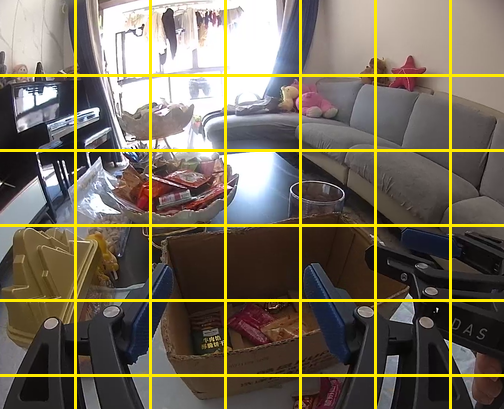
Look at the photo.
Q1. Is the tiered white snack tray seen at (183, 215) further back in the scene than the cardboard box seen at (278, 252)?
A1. Yep

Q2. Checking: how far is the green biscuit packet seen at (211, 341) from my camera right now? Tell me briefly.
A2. 9.9 inches from the camera.

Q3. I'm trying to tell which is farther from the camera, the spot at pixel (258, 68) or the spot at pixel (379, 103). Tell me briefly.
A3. It's the spot at pixel (258, 68).

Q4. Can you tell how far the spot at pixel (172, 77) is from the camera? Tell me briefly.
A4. It's about 131.7 inches away.

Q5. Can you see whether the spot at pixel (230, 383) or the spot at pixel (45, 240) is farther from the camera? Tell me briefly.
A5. Farther: the spot at pixel (45, 240)

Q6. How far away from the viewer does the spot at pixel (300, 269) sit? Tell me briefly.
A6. 12.6 inches, roughly.

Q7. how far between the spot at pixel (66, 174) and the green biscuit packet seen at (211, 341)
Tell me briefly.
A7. Around 81.9 inches, point to point.

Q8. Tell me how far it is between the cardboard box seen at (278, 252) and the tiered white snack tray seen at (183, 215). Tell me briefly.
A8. I'd say 7.0 inches.

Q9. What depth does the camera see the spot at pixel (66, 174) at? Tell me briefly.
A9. It's roughly 59.9 inches from the lens.

